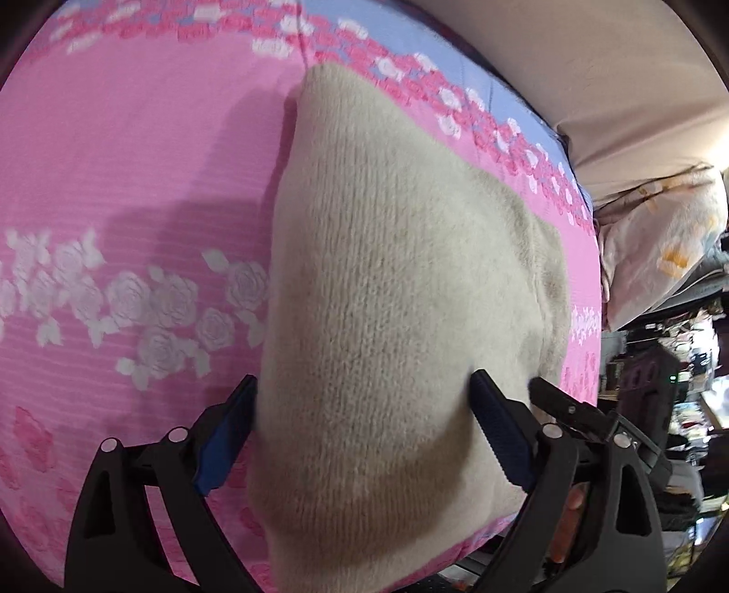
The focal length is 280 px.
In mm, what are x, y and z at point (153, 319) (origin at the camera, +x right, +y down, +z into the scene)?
(-94, 9, 100)

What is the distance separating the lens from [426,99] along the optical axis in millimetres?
231

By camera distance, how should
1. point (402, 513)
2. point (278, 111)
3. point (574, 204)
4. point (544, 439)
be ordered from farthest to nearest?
point (574, 204) → point (278, 111) → point (402, 513) → point (544, 439)

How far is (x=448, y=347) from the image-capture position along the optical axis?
4.26 inches

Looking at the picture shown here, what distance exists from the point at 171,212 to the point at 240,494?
0.480 feet

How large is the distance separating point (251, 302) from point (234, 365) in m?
0.031

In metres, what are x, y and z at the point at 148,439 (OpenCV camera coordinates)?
(-0.099, 0.066, 0.089)

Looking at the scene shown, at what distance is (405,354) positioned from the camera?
0.097 m

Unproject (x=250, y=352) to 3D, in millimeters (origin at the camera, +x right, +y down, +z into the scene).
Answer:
(-53, 25, 123)

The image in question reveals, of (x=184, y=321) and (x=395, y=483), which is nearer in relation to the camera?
(x=395, y=483)

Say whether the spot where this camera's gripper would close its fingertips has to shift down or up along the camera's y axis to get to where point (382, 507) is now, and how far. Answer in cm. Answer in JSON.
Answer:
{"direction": "down", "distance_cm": 4.1}

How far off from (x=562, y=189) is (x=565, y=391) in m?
0.386

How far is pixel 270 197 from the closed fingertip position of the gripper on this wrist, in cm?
10.1

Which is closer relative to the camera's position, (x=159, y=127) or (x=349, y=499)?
(x=349, y=499)

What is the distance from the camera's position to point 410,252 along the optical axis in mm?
105

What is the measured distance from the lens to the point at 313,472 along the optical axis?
3.21 inches

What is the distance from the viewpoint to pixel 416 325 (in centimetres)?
10.1

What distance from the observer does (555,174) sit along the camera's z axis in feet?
1.360

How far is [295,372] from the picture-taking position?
9.1 centimetres

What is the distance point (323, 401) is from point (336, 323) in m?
0.026

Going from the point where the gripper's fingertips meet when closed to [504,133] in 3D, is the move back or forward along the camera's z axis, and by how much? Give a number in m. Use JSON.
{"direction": "forward", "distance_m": 0.193}

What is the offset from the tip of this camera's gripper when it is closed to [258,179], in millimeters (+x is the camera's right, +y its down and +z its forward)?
(-55, -98, 3)

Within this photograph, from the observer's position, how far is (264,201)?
5.29 inches

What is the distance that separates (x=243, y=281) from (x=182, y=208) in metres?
0.049

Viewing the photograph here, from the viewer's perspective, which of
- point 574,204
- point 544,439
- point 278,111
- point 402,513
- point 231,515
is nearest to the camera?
point 544,439

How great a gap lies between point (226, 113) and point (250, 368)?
145 mm

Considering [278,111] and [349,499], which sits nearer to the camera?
[349,499]
